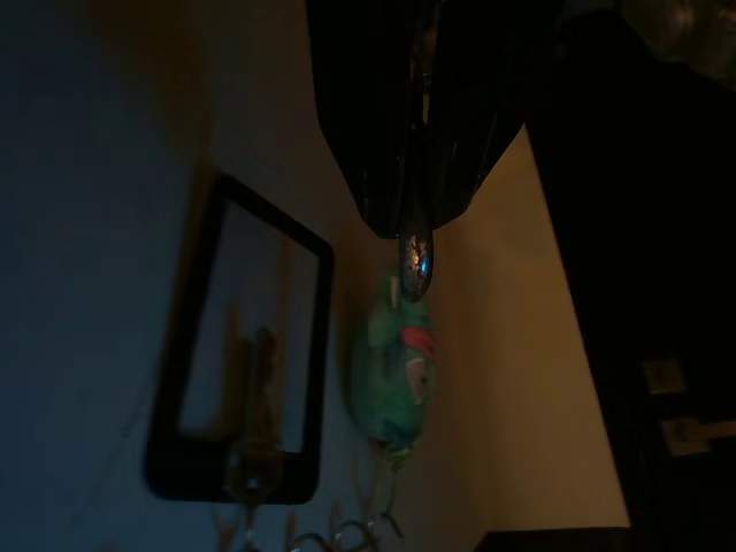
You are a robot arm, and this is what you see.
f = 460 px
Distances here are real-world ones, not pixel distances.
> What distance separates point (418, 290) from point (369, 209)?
Best guess: 0.020 metres.
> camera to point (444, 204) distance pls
0.087 metres from the camera.
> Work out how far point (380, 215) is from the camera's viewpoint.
Looks like 0.091 metres.
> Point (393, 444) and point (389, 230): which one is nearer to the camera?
Point (389, 230) is closer.
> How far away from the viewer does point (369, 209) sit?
Somewhere near 0.090 metres.
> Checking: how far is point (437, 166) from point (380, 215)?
My estimate is 0.017 metres.
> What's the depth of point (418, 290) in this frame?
It's 0.097 metres away.
